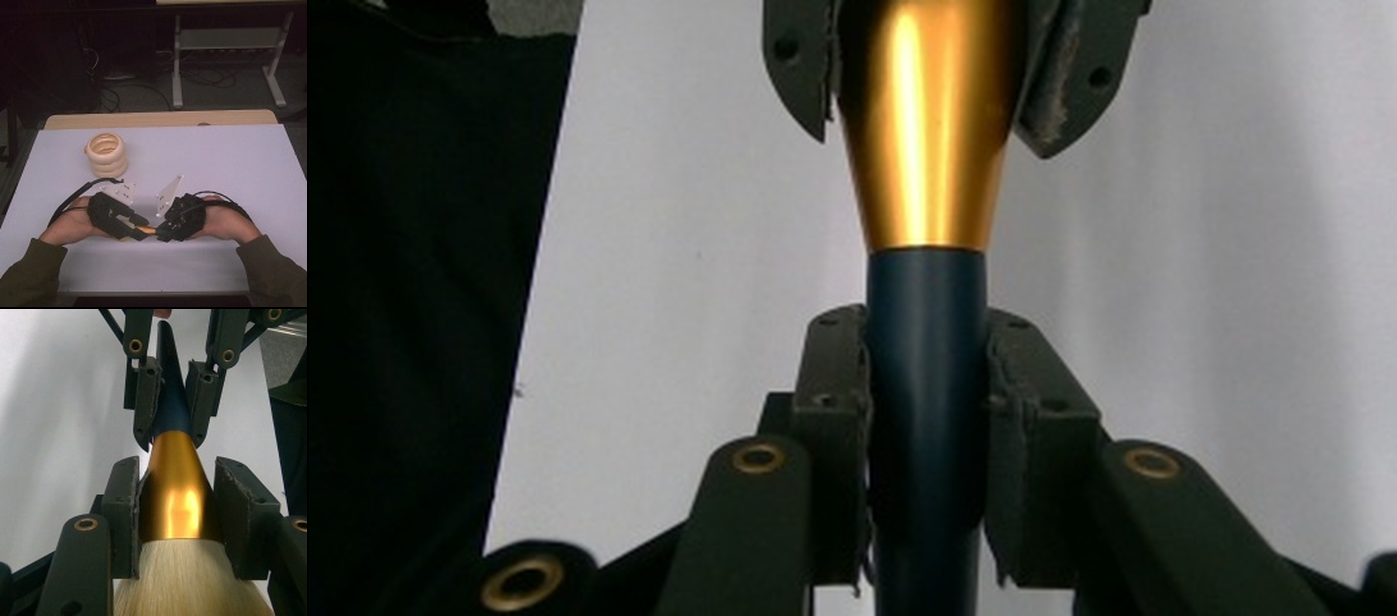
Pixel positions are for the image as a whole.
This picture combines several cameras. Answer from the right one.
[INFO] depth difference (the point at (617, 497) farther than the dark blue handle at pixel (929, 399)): 7.9cm.
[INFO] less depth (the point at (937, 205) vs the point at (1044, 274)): The point at (937, 205).
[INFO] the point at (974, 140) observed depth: 7.6cm.
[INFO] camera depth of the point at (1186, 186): 17.5cm.
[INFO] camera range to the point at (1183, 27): 18.8cm.
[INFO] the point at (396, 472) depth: 24.8cm.
